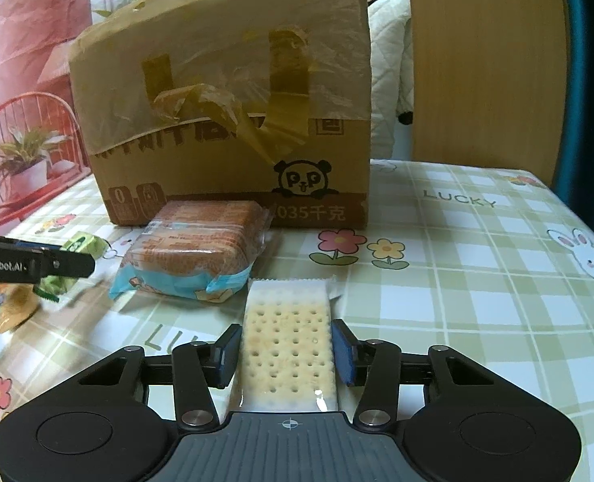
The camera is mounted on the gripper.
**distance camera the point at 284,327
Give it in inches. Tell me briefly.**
Estimated at 5.5in.

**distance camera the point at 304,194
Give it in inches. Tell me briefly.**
Estimated at 10.1in.

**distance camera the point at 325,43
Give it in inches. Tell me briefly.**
Estimated at 7.3in.

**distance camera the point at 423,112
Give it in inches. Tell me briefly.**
Estimated at 21.5in.

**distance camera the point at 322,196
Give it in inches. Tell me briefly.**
Estimated at 10.1in.

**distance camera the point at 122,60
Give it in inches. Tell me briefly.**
Estimated at 8.0in.

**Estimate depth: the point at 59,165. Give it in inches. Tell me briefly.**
It's roughly 30.1in from the lens.

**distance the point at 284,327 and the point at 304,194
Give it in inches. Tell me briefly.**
roughly 5.6in

